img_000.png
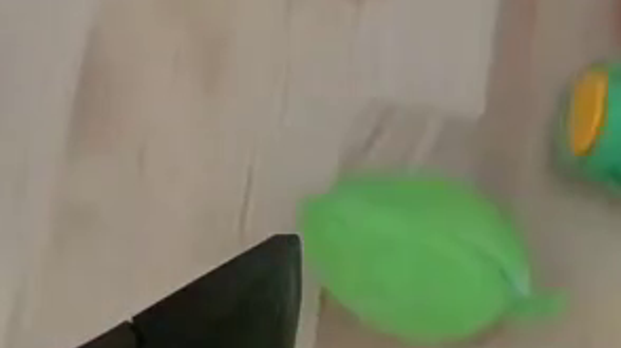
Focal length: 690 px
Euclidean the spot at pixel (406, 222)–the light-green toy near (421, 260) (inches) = 0.5
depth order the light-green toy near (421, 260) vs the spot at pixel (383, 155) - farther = spot at pixel (383, 155)
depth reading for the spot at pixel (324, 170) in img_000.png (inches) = 9.2
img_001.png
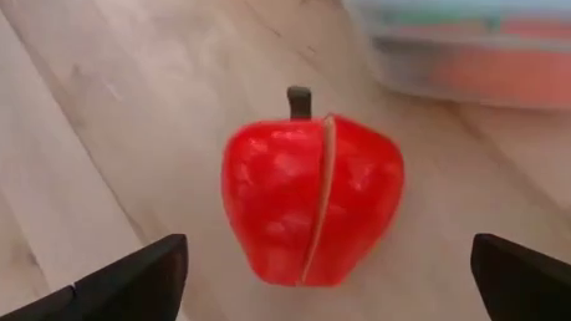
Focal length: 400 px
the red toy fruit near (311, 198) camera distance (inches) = 4.4
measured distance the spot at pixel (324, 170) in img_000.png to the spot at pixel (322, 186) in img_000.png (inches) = 0.2
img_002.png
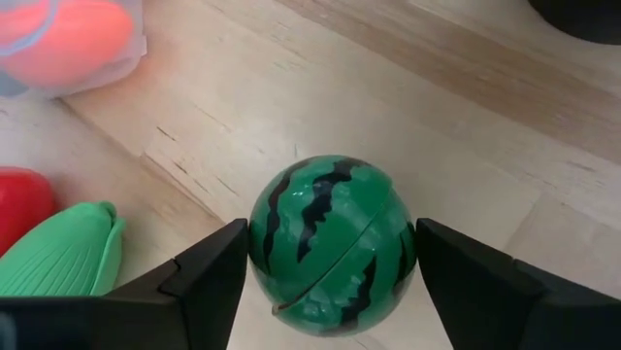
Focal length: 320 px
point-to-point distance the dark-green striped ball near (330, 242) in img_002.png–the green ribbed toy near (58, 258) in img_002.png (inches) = 5.3
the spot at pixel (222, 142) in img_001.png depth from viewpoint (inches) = 7.0
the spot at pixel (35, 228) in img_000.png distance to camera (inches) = 9.8
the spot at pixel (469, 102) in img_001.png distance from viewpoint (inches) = 6.3
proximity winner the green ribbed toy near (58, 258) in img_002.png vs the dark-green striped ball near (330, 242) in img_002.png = dark-green striped ball
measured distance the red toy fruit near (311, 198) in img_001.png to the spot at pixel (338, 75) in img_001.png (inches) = 3.2
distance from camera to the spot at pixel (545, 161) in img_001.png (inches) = 5.8
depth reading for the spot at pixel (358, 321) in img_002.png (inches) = 3.5
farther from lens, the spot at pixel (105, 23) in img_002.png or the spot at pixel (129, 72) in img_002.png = spot at pixel (129, 72) in img_002.png
